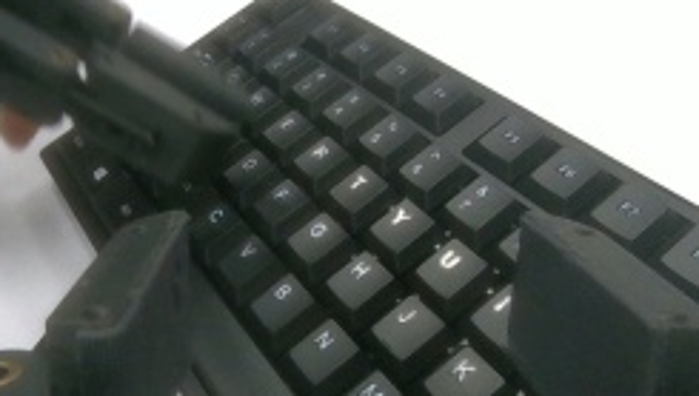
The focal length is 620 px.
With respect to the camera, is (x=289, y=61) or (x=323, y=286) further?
(x=289, y=61)

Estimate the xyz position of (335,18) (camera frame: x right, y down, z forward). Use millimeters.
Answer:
(-6, -68, 237)

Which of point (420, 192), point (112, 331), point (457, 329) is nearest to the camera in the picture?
point (112, 331)

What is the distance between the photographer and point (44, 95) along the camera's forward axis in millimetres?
148

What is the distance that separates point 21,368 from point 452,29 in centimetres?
22.1

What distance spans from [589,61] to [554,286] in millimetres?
158

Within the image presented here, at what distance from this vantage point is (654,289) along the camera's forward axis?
7.9cm

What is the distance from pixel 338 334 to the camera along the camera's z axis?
154 mm

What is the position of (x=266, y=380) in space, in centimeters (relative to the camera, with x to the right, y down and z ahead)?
(-2.1, 4.6, 15.3)

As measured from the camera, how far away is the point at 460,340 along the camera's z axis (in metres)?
0.152

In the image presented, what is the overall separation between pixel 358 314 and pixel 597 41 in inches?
5.60

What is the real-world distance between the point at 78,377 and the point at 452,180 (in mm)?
130

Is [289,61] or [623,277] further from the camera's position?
[289,61]

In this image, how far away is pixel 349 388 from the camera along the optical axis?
148 millimetres

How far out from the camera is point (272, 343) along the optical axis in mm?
159

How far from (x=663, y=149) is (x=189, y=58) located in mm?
145

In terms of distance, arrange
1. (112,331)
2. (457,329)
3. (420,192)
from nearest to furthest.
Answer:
(112,331)
(457,329)
(420,192)

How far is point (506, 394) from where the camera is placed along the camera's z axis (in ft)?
0.452

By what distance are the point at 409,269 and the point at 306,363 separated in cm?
3.7

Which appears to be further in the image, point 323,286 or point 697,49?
point 697,49

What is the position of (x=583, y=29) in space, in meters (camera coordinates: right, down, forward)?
(0.085, -0.062, 0.237)

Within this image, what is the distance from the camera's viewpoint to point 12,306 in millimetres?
208

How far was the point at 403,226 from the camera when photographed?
170 millimetres
